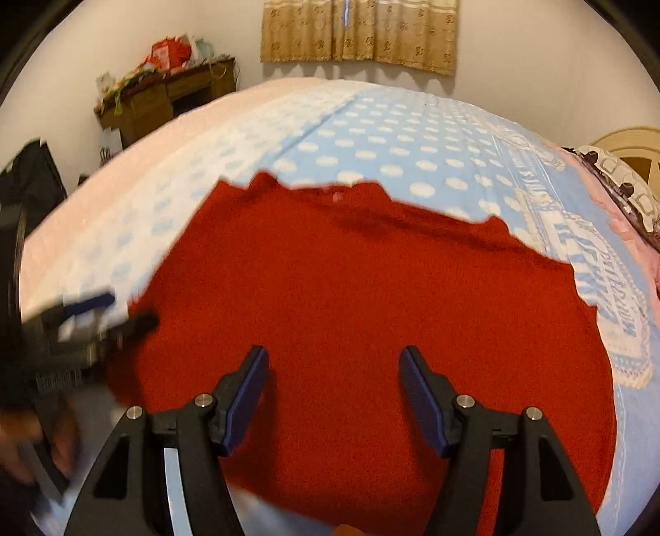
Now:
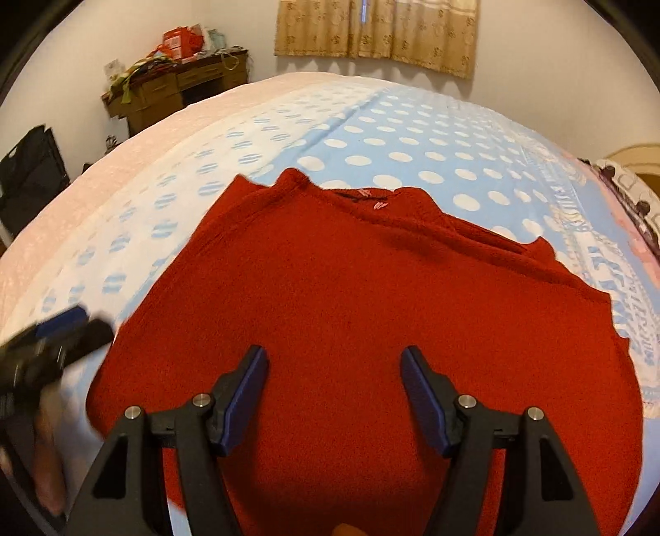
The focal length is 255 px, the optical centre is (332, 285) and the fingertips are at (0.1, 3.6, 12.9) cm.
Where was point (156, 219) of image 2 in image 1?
[154, 220]
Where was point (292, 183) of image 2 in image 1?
[263, 183]
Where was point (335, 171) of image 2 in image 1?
[305, 172]
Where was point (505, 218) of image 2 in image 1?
[460, 201]
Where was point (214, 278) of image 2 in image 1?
[206, 272]
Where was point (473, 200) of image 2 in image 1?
[429, 187]
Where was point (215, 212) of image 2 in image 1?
[200, 208]
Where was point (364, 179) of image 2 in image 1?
[329, 176]
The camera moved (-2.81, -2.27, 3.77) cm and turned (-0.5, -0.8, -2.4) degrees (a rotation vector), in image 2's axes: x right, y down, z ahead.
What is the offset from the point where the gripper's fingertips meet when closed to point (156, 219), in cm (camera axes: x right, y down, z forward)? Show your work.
In image 1: (154, 220)
Lens distortion: too large to triangulate
Depth ≈ 21.3 cm
Right of the camera ≈ -18.3 cm
Down from the camera ≈ -6.8 cm
From the fingertips = (right, down, depth) - fingertips = (-18.3, -6.8, 21.3) - (0.1, 3.6, 12.9) = (-18.4, -10.4, 8.4) cm
If I closed now, would that point be between the fingertips? no
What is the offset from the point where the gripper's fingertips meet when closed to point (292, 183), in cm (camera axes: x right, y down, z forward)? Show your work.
In image 1: (263, 183)
Lens distortion: too large to triangulate
Depth ≈ 19.7 cm
Right of the camera ≈ -3.3 cm
Down from the camera ≈ -8.4 cm
From the fingertips = (right, down, depth) - fingertips = (-3.3, -8.4, 19.7) - (0.1, 3.6, 12.9) = (-3.4, -12.0, 6.8) cm
If I closed now, would that point be between the fingertips? no
